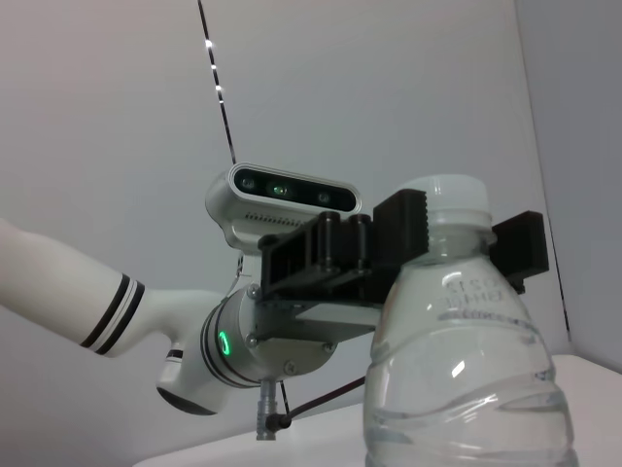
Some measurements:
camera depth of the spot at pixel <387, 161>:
0.774 m
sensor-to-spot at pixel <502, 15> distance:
0.783 m
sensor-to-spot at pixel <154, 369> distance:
0.742 m
